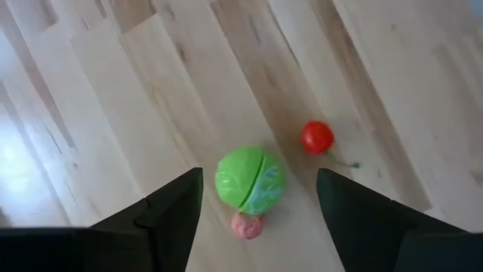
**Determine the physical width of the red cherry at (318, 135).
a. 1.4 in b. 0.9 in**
b

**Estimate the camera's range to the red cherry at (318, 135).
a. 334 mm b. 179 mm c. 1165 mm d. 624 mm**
b

